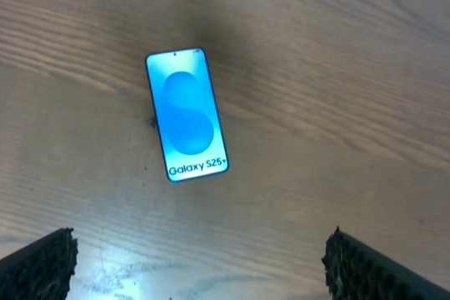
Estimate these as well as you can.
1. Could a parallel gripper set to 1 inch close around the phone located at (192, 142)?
No
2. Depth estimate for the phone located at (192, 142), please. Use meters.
0.322 meters
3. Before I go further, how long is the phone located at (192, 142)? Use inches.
6.1 inches
